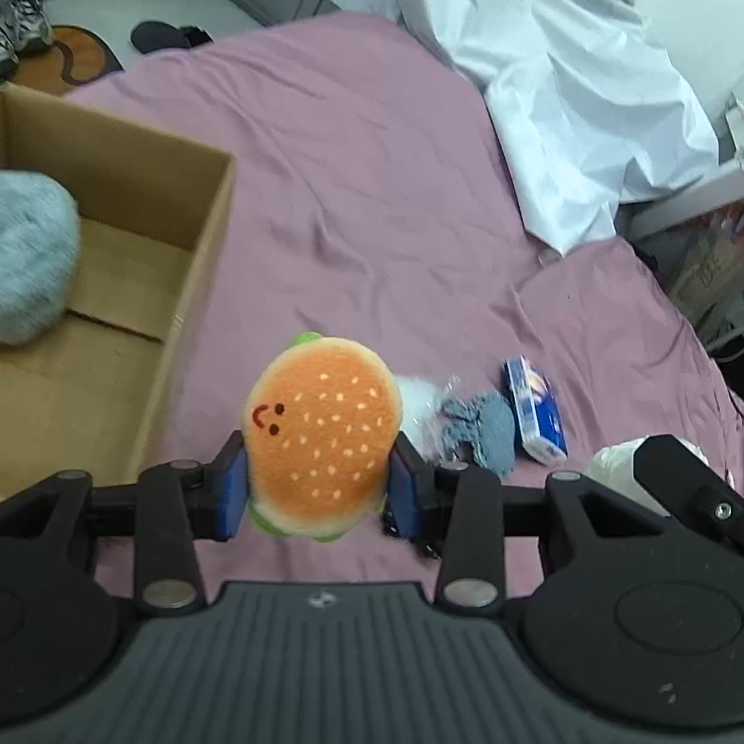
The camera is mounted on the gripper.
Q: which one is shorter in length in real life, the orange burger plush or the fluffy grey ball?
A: The orange burger plush
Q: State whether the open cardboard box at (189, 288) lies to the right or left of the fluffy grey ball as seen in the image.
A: Right
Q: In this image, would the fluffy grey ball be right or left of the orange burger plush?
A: Left
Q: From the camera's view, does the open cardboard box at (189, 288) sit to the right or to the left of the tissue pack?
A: Left
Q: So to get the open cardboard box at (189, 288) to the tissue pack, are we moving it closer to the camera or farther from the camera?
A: Farther
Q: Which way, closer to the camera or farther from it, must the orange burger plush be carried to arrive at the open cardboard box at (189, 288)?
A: Farther
